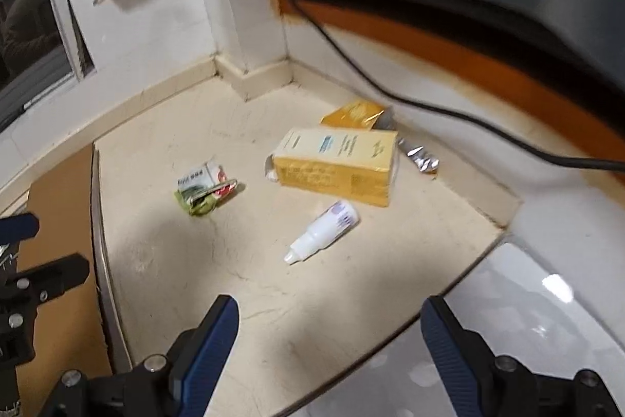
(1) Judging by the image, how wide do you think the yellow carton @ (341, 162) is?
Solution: 65 millimetres
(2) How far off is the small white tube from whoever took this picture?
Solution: 264 millimetres
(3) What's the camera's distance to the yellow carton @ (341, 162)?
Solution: 285 millimetres
